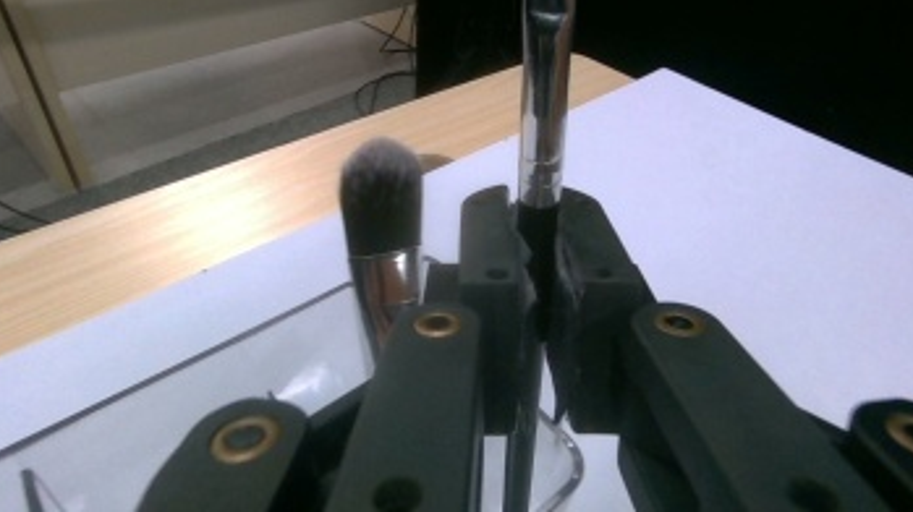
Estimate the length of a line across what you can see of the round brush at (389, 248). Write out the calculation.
Actual span ≈ 1.6 cm
Edges: (349, 248), (419, 248)
Apparent span = 419 - 349 = 70 px
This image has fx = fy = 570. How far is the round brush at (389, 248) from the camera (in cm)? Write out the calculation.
Distance = focal length * actual span / apparent span = 570 * 1.6 / 70 = 13.0 cm
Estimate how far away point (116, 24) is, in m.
1.159
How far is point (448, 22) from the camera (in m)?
1.302
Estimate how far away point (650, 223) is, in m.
0.318
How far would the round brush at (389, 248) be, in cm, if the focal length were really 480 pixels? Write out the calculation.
Distance = focal length * actual span / apparent span = 480 * 1.6 / 70 = 11.0 cm
